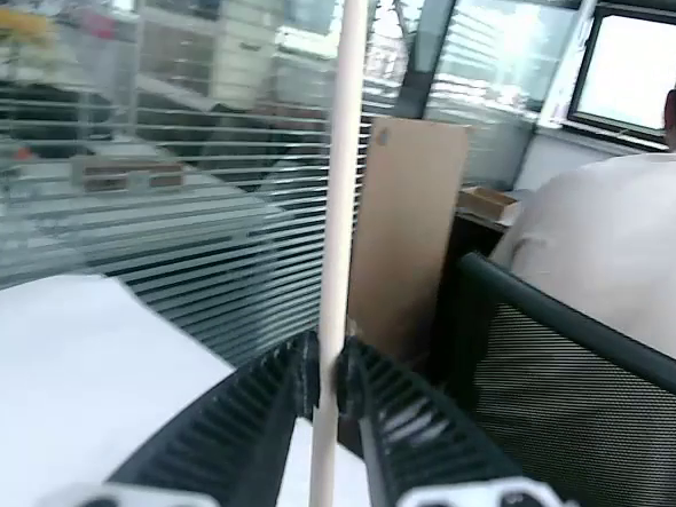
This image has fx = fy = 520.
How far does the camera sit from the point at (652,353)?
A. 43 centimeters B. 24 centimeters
A
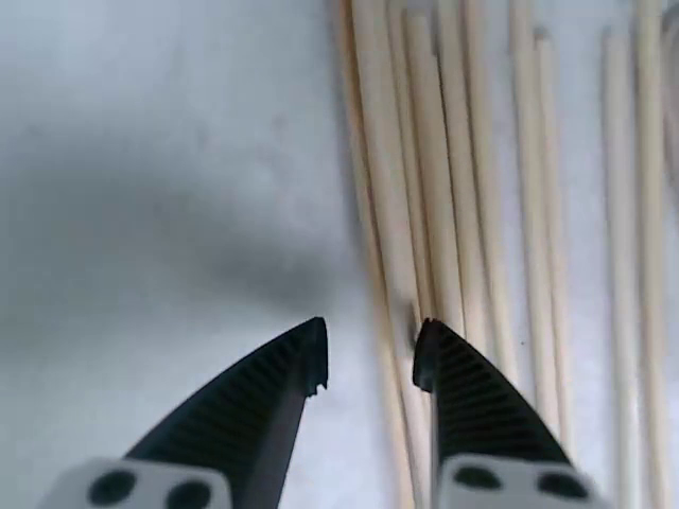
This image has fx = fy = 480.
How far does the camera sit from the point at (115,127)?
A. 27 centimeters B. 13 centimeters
B
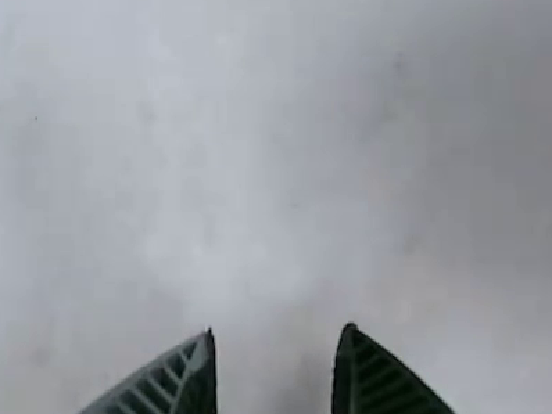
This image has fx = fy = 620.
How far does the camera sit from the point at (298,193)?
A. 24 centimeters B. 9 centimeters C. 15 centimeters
C
